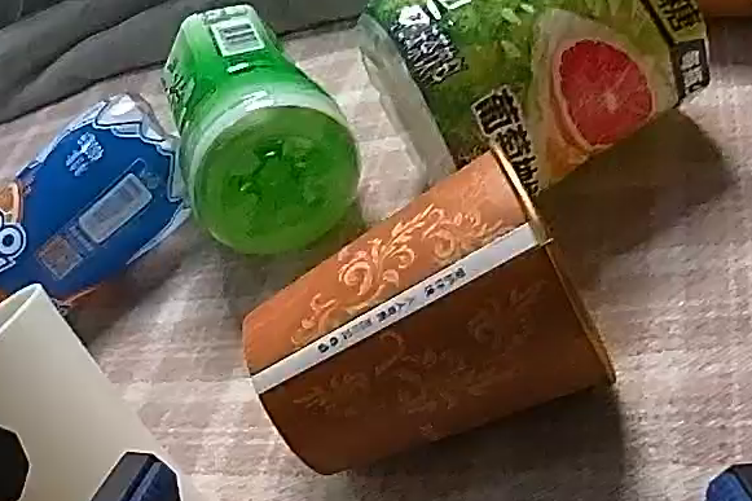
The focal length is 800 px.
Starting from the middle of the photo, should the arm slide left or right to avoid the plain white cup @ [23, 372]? Right
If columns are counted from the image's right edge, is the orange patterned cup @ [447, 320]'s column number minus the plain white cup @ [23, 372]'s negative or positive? Negative
